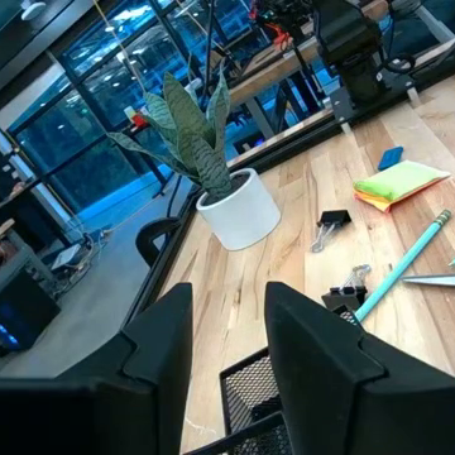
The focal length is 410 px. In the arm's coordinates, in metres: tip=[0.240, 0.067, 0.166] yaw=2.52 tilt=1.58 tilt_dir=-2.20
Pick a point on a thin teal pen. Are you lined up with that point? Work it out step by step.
Thin teal pen: at (436, 225)
Where the gripper would land if lowered straight down: below the image
Offset right in the image ≈ 0.141 m
Offset up in the image ≈ 0.248 m
Image right, in the arm's axes = (cos(yaw), sin(yaw)) = (cos(2.52), sin(2.52)) = (-0.813, 0.582)
Image up, in the arm's axes = (-sin(yaw), cos(yaw)) = (-0.582, -0.813)
Move = offset right × image right + offset up × image up = 0.141 × (-0.813, 0.582) + 0.248 × (-0.582, -0.813) = (-0.259, -0.120) m
Target = tip + move = (0.240, 0.067) + (-0.259, -0.120) = (-0.019, -0.053) m
Distance to move = √((-0.259)² + (-0.120)²) = 0.285 m
Lined up (within 0.02 m)? 0.285 ≥ 0.02, so no
